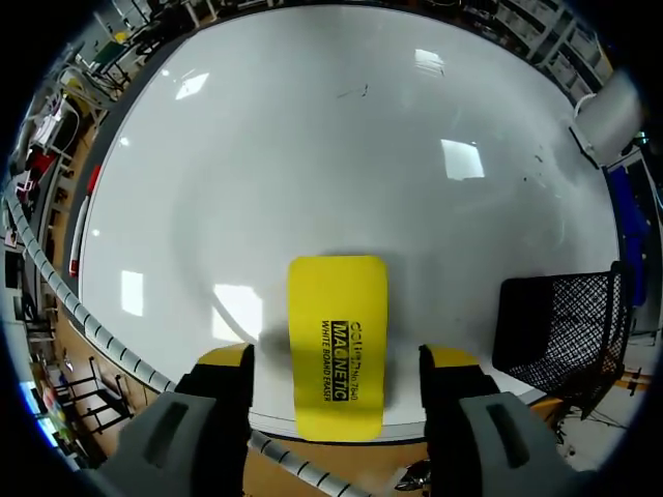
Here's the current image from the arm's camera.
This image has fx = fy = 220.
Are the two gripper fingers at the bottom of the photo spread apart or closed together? Spread apart
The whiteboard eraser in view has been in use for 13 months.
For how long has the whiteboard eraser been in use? 13 months
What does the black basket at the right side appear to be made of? Black mesh, probably metal
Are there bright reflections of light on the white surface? Yes, several bright reflections show on the white surface.
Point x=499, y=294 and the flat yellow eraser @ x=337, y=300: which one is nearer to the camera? The flat yellow eraser @ x=337, y=300
